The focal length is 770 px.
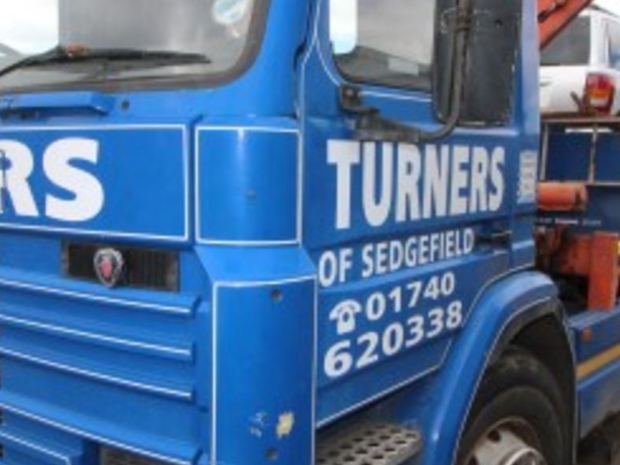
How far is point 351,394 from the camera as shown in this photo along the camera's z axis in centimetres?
190

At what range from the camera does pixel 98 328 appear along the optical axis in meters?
1.75

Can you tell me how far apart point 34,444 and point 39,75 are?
92cm

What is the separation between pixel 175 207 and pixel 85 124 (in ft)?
1.07

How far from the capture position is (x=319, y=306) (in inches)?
68.9

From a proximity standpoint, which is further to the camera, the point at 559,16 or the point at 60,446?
the point at 559,16

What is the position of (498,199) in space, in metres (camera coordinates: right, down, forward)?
(0.63, -0.11, 2.53)

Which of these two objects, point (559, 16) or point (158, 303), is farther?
point (559, 16)

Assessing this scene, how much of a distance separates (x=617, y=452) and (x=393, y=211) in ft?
10.5

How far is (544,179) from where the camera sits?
4.19m

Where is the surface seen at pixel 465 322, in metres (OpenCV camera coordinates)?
(0.49, 0.28, 2.37)

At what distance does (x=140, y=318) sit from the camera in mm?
1666

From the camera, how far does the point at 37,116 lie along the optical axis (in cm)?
186

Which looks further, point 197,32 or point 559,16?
point 559,16

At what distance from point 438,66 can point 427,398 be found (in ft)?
3.14

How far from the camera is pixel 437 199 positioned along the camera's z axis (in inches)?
86.2

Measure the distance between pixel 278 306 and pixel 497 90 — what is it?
814mm

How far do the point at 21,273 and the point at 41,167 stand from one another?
282mm

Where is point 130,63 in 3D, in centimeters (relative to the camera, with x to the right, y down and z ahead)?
(-42, -40, 182)

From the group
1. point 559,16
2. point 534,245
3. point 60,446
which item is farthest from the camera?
point 559,16

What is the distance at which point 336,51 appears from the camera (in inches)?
72.5

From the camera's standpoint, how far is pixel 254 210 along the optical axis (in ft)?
5.11

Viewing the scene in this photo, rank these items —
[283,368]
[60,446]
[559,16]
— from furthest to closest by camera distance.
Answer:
[559,16]
[60,446]
[283,368]
